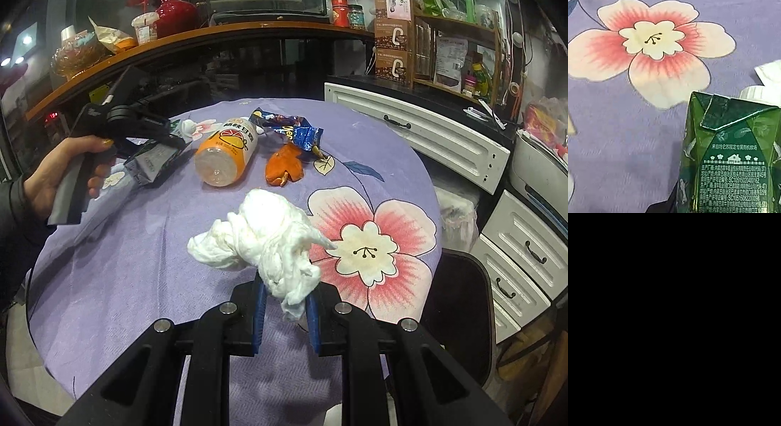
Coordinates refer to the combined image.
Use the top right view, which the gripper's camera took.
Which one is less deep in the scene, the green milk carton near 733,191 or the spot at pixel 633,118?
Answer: Of the green milk carton near 733,191 and the spot at pixel 633,118, the shallower in depth is the green milk carton near 733,191.
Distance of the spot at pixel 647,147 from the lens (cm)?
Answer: In camera coordinates, the spot at pixel 647,147 has a depth of 15.3 centimeters.
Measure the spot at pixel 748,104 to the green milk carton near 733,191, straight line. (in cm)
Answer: The Euclidean distance from the spot at pixel 748,104 to the green milk carton near 733,191 measures 4.0 centimeters.
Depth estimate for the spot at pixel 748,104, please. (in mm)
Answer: The camera is separated from the spot at pixel 748,104 by 100 millimeters.
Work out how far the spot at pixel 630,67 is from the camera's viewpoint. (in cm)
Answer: From the viewpoint of this photo, the spot at pixel 630,67 is 19.4 centimeters away.
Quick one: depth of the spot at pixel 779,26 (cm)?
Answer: The estimated depth of the spot at pixel 779,26 from the camera is 25.2 centimeters.
